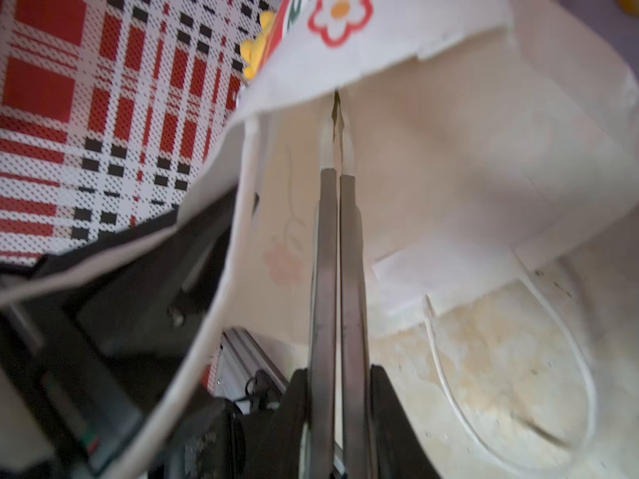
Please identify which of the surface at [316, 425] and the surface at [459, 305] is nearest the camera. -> surface at [316, 425]
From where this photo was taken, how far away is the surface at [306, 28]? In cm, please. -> 7
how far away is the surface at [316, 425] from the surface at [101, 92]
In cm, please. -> 60
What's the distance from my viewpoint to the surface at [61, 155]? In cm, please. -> 45
